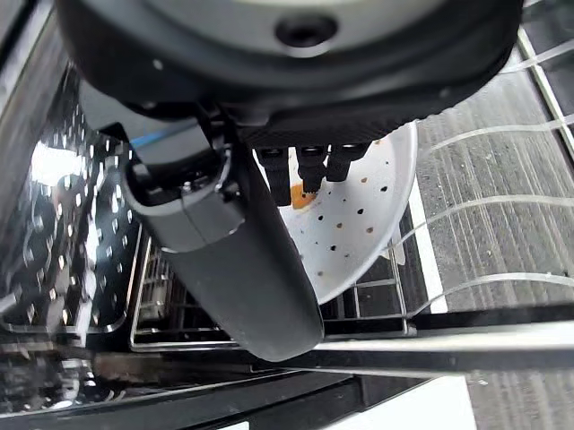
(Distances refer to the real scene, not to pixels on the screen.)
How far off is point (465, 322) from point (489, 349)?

approx. 20 millimeters

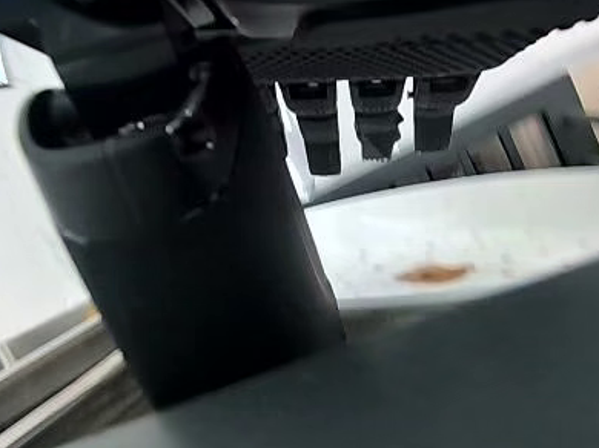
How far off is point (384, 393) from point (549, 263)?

approx. 134 millimeters

